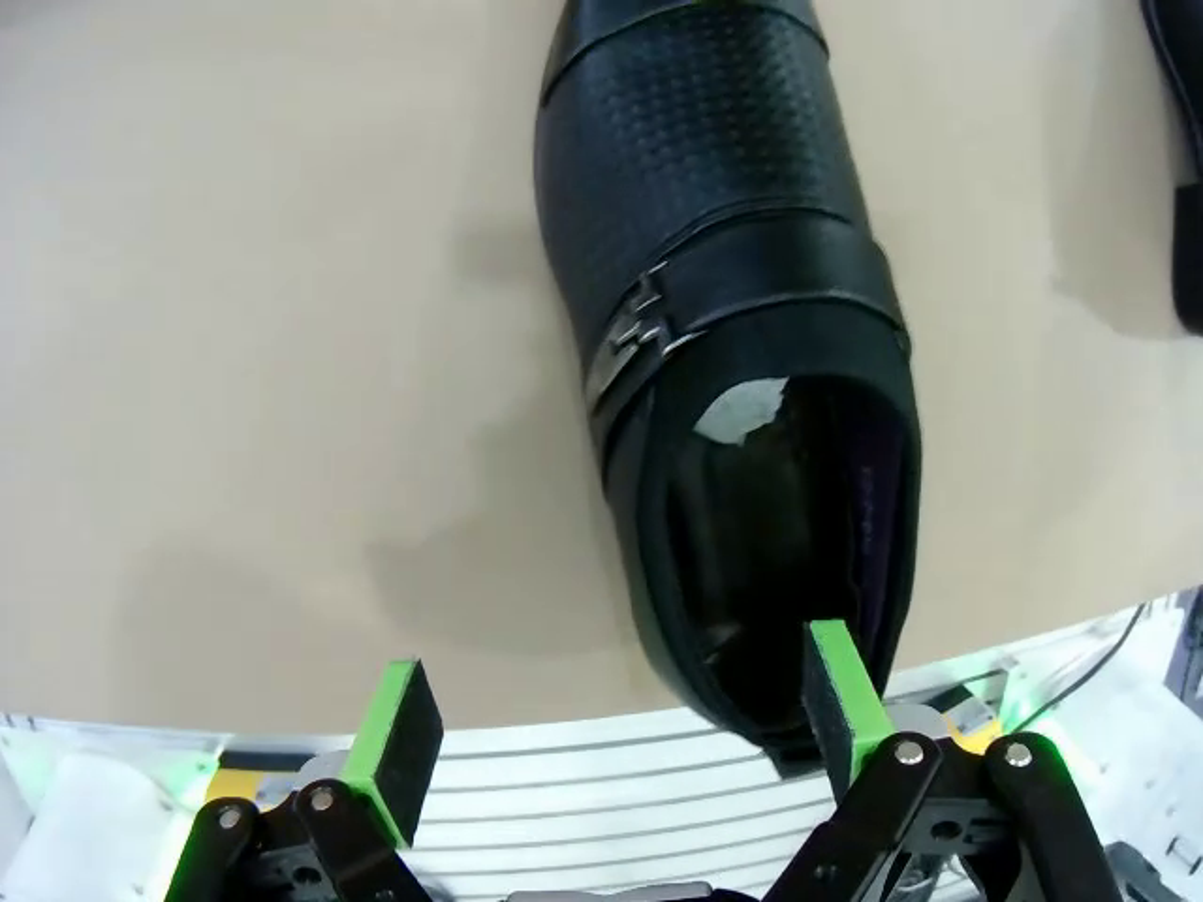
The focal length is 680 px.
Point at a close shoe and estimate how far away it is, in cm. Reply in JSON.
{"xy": [720, 267], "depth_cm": 14.3}
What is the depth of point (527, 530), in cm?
23.9
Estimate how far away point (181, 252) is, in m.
0.196
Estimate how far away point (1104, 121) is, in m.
0.222
